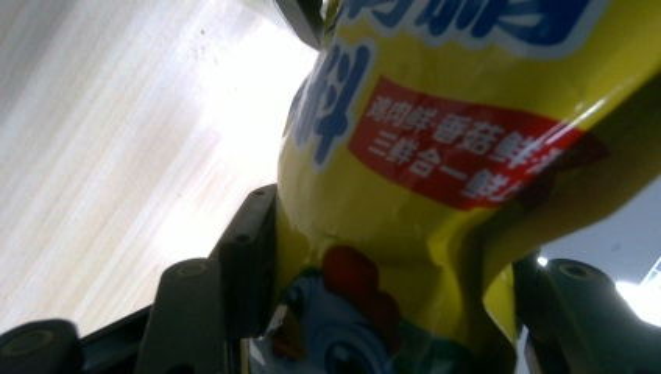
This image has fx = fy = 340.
### The point at (290, 275) is how far from the camera (centimetres)? Round it.
8

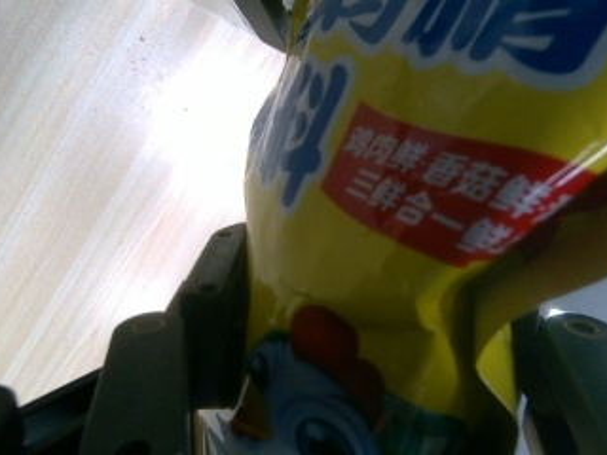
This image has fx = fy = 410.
### The point at (340, 414) is how far from the camera (centimetres)? Round it.
6

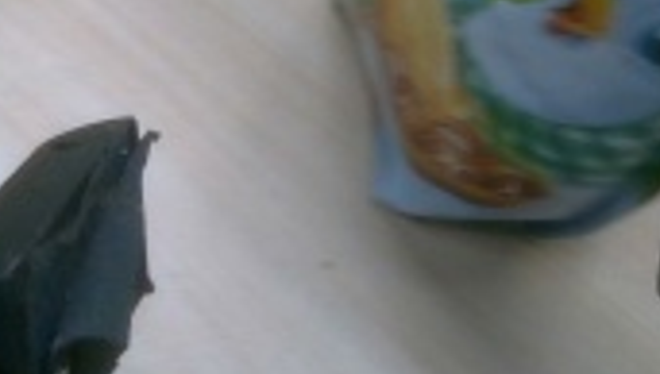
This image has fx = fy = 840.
### The point at (553, 40) is how far from the camera (centimetres)? Round it.
13

